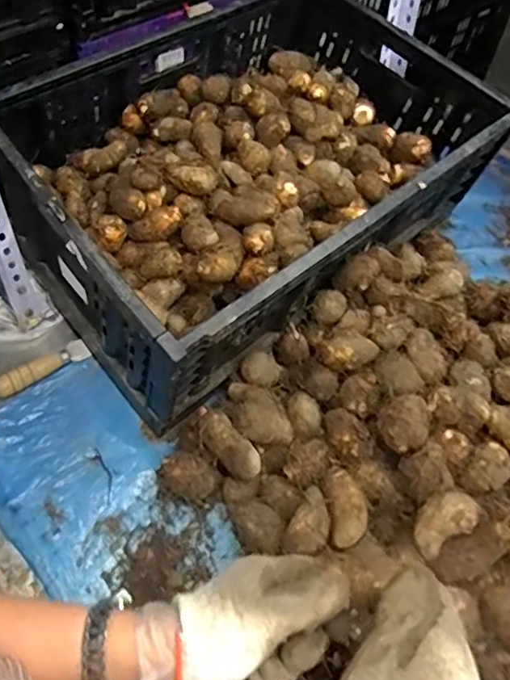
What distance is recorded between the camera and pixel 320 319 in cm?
73.5

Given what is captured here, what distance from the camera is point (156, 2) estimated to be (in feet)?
2.915

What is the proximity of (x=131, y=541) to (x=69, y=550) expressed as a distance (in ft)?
0.215

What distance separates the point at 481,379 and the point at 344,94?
0.472m

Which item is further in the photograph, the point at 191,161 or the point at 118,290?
the point at 191,161

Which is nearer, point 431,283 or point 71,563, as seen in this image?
point 71,563

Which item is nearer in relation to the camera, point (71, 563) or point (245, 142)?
point (71, 563)

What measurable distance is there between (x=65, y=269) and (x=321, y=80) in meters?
0.483

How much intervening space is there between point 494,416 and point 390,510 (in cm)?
14.0

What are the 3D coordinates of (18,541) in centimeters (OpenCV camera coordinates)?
(-25.3, 21.0, 60.5)

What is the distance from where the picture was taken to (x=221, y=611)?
384 millimetres

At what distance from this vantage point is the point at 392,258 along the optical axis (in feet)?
2.493

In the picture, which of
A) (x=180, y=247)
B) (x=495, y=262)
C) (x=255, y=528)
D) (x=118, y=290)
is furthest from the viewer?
(x=495, y=262)

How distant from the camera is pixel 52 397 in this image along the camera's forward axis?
2.291 ft

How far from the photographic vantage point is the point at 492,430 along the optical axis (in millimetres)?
622

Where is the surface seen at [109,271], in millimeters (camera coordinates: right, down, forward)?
(-142, -67, 522)

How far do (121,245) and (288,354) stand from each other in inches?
9.84

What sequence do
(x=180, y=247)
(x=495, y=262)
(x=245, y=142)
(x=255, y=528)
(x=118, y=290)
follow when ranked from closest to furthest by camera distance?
(x=118, y=290) < (x=255, y=528) < (x=180, y=247) < (x=245, y=142) < (x=495, y=262)

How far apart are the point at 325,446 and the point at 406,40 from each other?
1.964 ft

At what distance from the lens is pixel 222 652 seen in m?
0.374

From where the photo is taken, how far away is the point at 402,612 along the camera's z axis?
15.38 inches

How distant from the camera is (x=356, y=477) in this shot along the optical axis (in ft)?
2.042

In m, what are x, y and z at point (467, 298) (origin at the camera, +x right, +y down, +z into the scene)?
(0.260, -0.059, 0.740)
